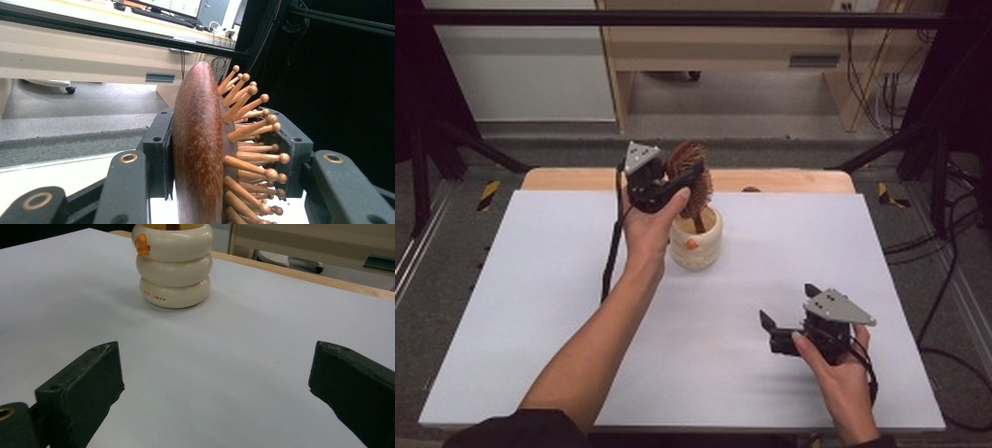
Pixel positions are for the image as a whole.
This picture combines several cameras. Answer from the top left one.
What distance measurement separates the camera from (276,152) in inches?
3.64

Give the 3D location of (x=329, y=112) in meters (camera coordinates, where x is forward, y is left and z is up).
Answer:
(1.108, -0.725, -0.002)

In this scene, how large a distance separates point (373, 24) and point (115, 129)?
1.501 m

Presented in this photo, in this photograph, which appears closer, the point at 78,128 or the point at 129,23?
the point at 129,23

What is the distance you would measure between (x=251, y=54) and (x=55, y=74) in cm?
114.5

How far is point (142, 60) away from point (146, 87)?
2.674ft

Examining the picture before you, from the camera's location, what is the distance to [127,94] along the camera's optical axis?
6.075 ft

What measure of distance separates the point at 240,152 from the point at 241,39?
125.8cm

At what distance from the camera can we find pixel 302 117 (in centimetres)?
124.0

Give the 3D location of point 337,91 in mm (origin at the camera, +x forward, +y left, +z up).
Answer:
(1067, -744, 108)

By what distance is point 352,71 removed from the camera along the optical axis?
998mm

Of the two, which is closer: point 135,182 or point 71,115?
point 135,182

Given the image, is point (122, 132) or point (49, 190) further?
point (122, 132)

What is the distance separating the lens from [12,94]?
4.599 ft

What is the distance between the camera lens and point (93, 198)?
70mm

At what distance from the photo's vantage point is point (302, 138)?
84mm

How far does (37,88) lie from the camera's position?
1.543 meters
